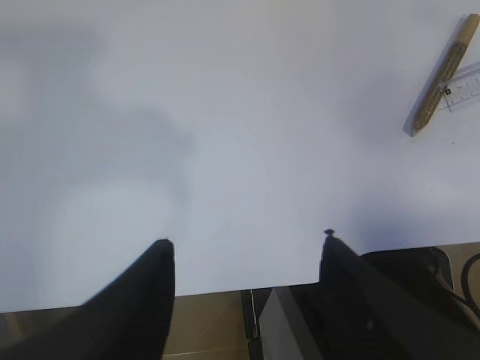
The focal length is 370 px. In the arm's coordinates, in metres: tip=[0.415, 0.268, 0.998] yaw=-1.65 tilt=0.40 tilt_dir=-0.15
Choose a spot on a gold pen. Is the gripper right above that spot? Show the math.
Gold pen: at (457, 50)
Going straight down, the gripper lands at: (236, 209)
Gap right in the picture ≈ 0.208 m
Gap up in the picture ≈ 0.152 m
Picture right, in the arm's axes = (cos(yaw), sin(yaw)) = (cos(-1.65), sin(-1.65)) = (-0.079, -0.997)
Picture up, in the arm's axes = (-sin(yaw), cos(yaw)) = (0.997, -0.079)
Move = gap right × picture right + gap up × picture up = 0.208 × (-0.079, -0.997) + 0.152 × (0.997, -0.079) = (0.135, -0.219) m
Target = tip + move = (0.415, 0.268) + (0.135, -0.219) = (0.550, 0.049) m
Length of the move = √(0.135² + (-0.219)²) = 0.257 m
Lined up (within 0.02 m)? 0.257 ≥ 0.02, so no
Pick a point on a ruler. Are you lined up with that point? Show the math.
Ruler: at (462, 88)
Going straight down, the gripper lands at: (236, 209)
Gap right in the picture ≈ 0.218 m
Gap up in the picture ≈ 0.119 m
Picture right, in the arm's axes = (cos(yaw), sin(yaw)) = (cos(-1.65), sin(-1.65)) = (-0.079, -0.997)
Picture up, in the arm's axes = (-sin(yaw), cos(yaw)) = (0.997, -0.079)
Move = gap right × picture right + gap up × picture up = 0.218 × (-0.079, -0.997) + 0.119 × (0.997, -0.079) = (0.101, -0.227) m
Target = tip + move = (0.415, 0.268) + (0.101, -0.227) = (0.516, 0.041) m
Length of the move = √(0.101² + (-0.227)²) = 0.248 m
Lined up (within 0.02 m)? 0.248 ≥ 0.02, so no
